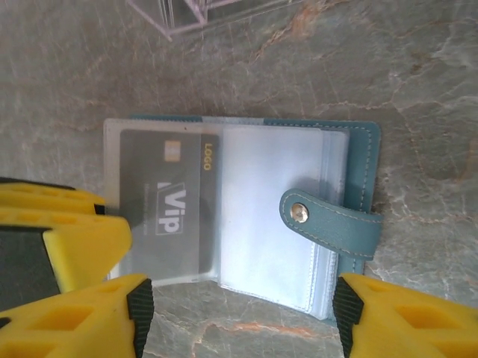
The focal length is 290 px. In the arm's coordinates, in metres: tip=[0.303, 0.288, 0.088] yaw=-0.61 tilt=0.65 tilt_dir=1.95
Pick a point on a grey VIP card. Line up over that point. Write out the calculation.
Grey VIP card: pixel (166, 209)
Spot straight below the gripper: (305, 238)
Gap right in the image ≈ -0.072 m
Gap up in the image ≈ 0.010 m
Image right, in the arm's axes = (cos(yaw), sin(yaw)) = (cos(-0.61), sin(-0.61)) = (0.820, -0.573)
Image up, in the arm's axes = (-sin(yaw), cos(yaw)) = (0.573, 0.820)
Move = gap right × image right + gap up × image up = -0.072 × (0.820, -0.573) + 0.010 × (0.573, 0.820) = (-0.053, 0.049) m
New position = tip + move = (0.303, 0.288) + (-0.053, 0.049) = (0.250, 0.337) m
Length of the move = √((-0.053)² + 0.049²) = 0.072 m
Lined up before moving (within 0.02 m)? 0.072 ≥ 0.02, so no
